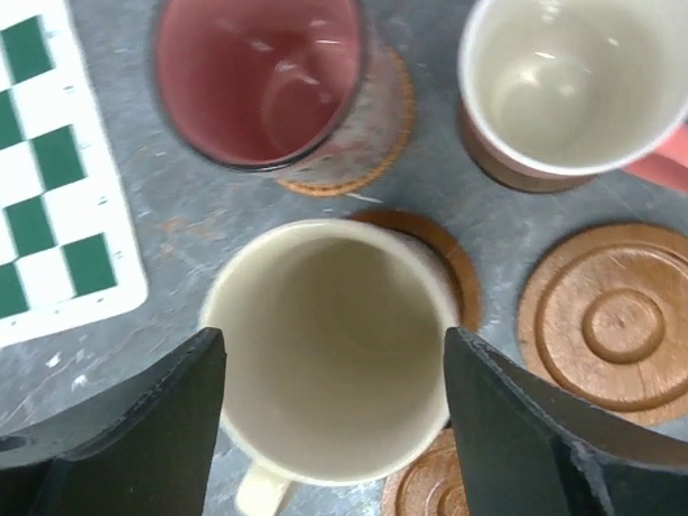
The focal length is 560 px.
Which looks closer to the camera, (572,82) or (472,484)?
(472,484)

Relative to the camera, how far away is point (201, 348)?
0.123m

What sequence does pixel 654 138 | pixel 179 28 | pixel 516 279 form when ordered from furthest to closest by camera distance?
pixel 516 279 → pixel 179 28 → pixel 654 138

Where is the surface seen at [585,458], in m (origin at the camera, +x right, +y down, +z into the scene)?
(0.029, 0.024, 0.066)

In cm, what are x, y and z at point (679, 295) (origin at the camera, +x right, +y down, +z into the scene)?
(17.3, 1.9, 28.9)

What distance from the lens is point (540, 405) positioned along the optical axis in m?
0.091

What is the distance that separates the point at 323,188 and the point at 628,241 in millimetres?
166

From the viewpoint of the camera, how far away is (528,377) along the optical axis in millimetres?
105

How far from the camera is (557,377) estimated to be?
0.305 metres

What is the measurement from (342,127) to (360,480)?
0.407ft

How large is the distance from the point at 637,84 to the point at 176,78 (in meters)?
0.191

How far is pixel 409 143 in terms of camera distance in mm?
322

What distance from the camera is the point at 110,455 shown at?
0.074 m

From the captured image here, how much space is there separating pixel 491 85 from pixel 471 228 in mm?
77

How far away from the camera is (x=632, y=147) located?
203mm

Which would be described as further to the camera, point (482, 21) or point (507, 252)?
point (507, 252)

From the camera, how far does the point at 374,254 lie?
317 millimetres

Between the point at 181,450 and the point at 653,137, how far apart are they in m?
0.184

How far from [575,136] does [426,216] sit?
3.45 inches

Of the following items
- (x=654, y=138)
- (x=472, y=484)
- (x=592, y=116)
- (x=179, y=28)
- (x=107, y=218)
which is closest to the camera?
(x=472, y=484)

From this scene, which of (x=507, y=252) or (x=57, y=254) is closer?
(x=507, y=252)

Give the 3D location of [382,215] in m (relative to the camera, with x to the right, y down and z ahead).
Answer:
(0.022, -0.024, 0.321)

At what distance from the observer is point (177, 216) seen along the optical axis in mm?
358
